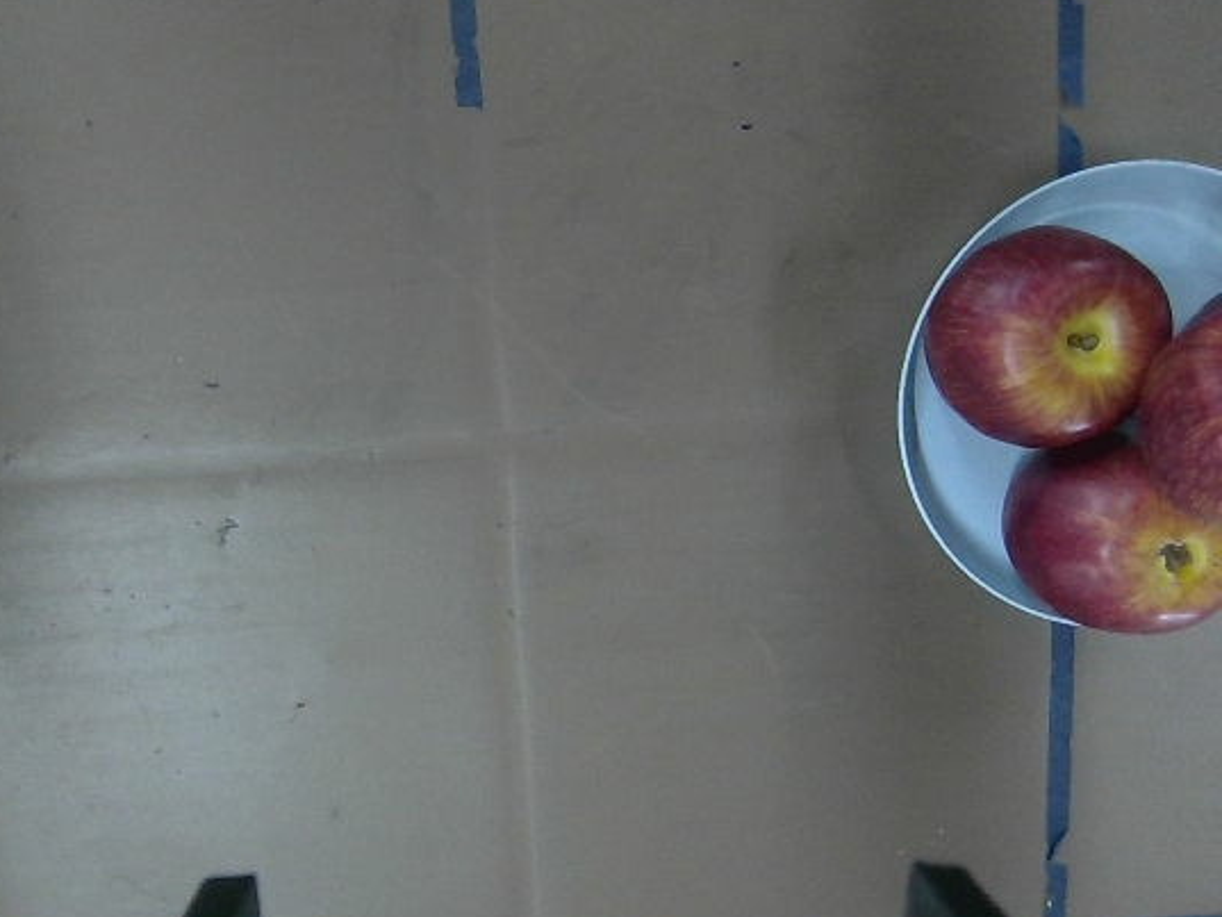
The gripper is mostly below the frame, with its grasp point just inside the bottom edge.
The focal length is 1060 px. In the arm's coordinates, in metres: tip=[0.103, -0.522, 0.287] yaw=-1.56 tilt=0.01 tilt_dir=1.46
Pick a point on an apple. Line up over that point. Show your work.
Apple: pixel (1047, 321)
Going straight down, the gripper lands at: (538, 583)
Error right in the picture ≈ 0.173 m
Error up in the picture ≈ 0.100 m
Picture right, in the arm's axes = (cos(yaw), sin(yaw)) = (cos(-1.56), sin(-1.56)) = (0.011, -1.000)
Picture up, in the arm's axes = (-sin(yaw), cos(yaw)) = (1.000, 0.011)
Move = error right × picture right + error up × picture up = 0.173 × (0.011, -1.000) + 0.100 × (1.000, 0.011) = (0.102, -0.172) m
New position = tip + move = (0.103, -0.522) + (0.102, -0.172) = (0.205, -0.694) m
Length of the move = √(0.102² + (-0.172)²) = 0.200 m
Lined up already (within 0.02 m)? 0.200 ≥ 0.02, so no
